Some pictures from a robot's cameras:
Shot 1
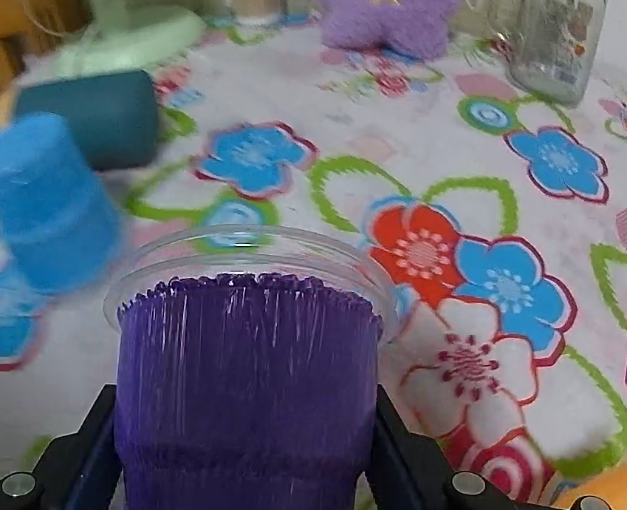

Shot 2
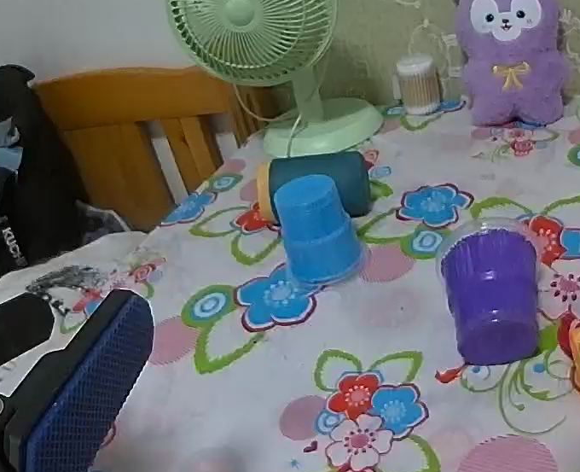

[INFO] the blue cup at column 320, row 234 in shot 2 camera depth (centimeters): 43
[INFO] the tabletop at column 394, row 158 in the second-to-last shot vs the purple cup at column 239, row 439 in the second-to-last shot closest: purple cup
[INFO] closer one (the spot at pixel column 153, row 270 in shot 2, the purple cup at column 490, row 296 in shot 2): purple cup at column 490, row 296 in shot 2
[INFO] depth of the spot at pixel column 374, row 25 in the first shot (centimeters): 38
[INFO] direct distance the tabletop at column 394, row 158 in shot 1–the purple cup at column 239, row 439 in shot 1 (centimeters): 24
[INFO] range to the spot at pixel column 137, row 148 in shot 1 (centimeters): 27
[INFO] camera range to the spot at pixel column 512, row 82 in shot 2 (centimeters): 58
